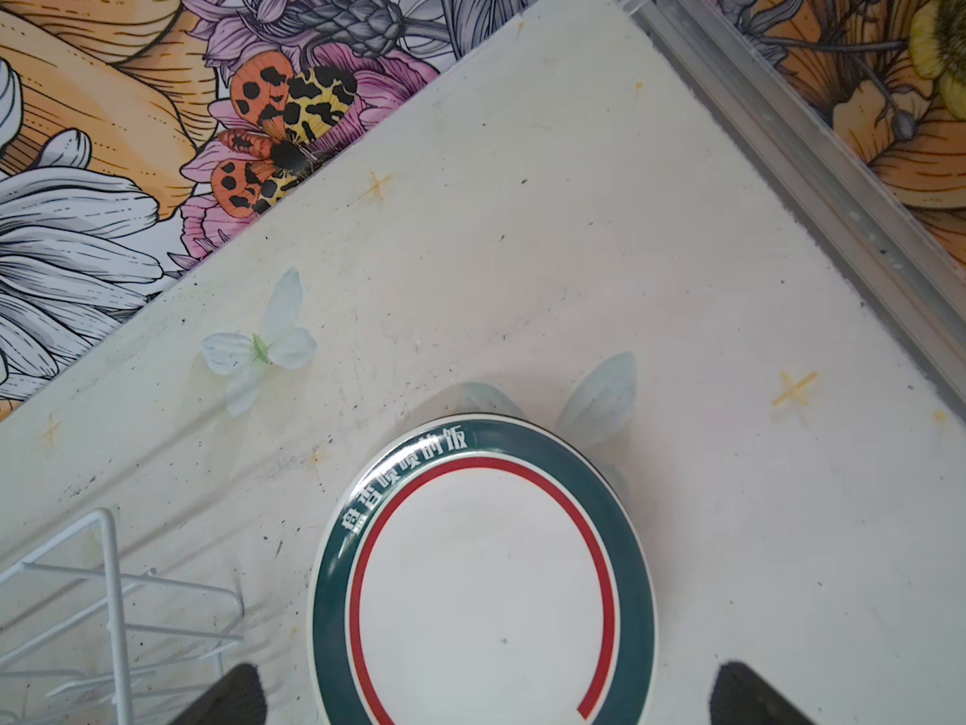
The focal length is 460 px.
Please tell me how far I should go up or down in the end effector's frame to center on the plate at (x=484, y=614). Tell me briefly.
Move the gripper 3.7 inches down.
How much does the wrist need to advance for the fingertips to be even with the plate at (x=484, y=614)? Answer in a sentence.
The axial distance from the jaws to the plate at (x=484, y=614) is 4.1 inches.
